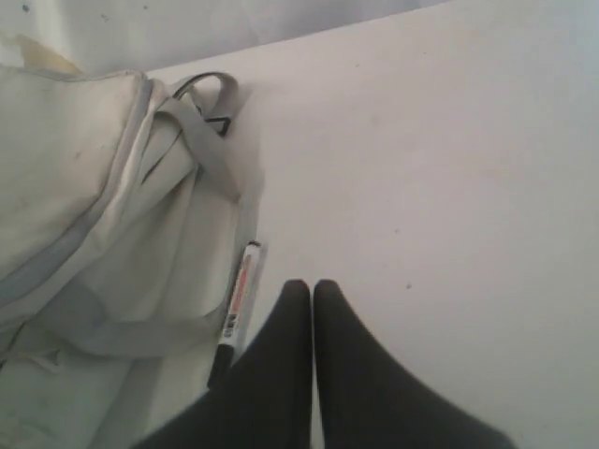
The distance from the camera to the surface at [284, 416] comes out to 63 mm.
The distance from the camera to the surface at [71, 95] comes out to 509 mm.
The distance from the camera to the surface at [514, 280] comes out to 352 mm.
The distance from the camera to the surface at [534, 113] comes out to 456 mm.
The distance from the camera to the surface at [145, 188] comes out to 453 mm.
The distance from the camera to the surface at [340, 280] comes out to 391 mm.
